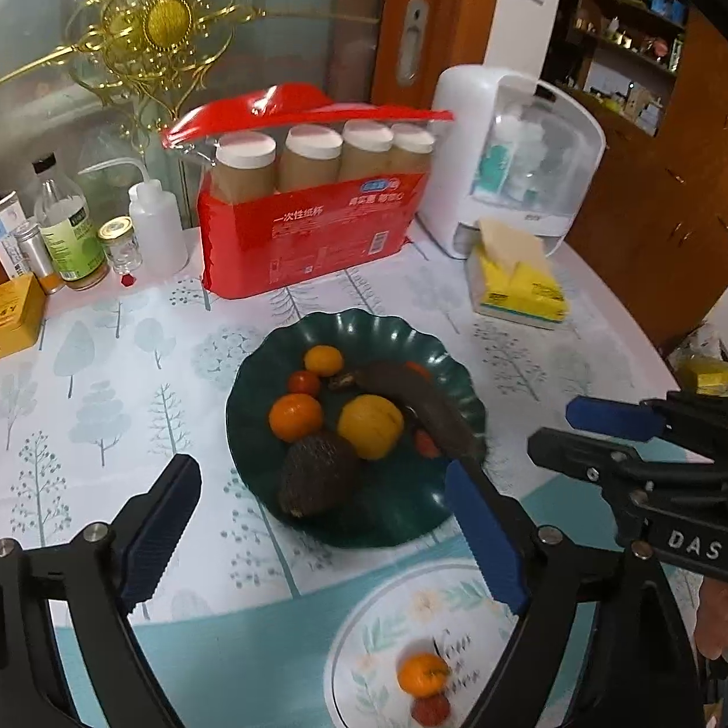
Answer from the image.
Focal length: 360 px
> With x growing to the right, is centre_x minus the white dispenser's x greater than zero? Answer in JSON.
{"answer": "no"}
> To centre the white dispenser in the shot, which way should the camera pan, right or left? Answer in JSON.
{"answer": "right"}
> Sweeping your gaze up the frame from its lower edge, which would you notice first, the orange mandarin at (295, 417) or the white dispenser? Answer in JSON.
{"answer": "the orange mandarin"}
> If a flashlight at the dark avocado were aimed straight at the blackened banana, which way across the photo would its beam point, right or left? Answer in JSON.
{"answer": "right"}
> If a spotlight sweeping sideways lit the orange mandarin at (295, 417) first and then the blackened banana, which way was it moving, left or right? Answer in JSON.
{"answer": "right"}
